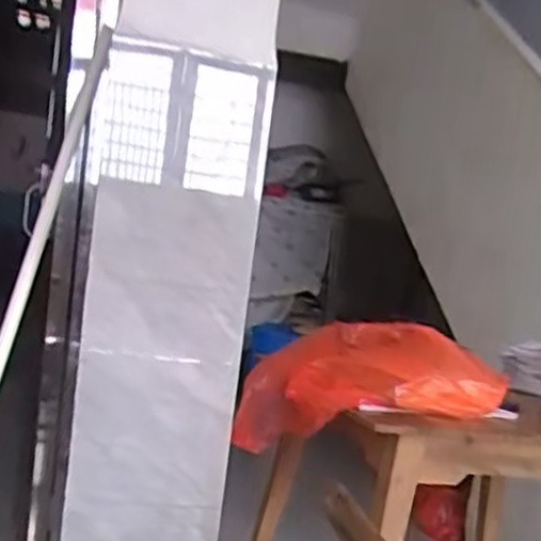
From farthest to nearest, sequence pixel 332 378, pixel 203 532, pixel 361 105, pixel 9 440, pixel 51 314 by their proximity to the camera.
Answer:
pixel 361 105 > pixel 9 440 > pixel 51 314 > pixel 203 532 > pixel 332 378

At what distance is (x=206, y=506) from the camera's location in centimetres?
138.8

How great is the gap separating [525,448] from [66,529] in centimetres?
78.8

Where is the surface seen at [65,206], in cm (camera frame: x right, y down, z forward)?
(-37.9, -11.7, 149.9)

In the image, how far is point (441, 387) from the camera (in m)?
1.193

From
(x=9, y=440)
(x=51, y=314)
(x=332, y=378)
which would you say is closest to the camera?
(x=332, y=378)

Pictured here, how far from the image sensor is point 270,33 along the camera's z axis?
1370 mm

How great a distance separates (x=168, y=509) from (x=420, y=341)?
532 mm

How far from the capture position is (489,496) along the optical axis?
176.1cm

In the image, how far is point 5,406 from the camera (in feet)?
6.121

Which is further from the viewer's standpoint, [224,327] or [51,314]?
[51,314]

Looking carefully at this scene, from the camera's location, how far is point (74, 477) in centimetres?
133.7

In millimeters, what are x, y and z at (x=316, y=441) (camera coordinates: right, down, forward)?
(97, 361, 1654)

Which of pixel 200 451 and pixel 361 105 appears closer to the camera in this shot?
pixel 200 451

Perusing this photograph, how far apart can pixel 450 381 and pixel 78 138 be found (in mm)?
891

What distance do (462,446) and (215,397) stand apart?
1.389 feet

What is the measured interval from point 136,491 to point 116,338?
27.0 centimetres

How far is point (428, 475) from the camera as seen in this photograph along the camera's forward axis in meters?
1.206

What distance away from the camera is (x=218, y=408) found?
135.9 cm

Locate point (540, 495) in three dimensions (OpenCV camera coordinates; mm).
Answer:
(611, 509, 1747)

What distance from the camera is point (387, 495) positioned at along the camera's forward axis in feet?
3.761

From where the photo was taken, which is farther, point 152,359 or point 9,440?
point 9,440

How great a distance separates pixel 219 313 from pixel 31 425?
745mm
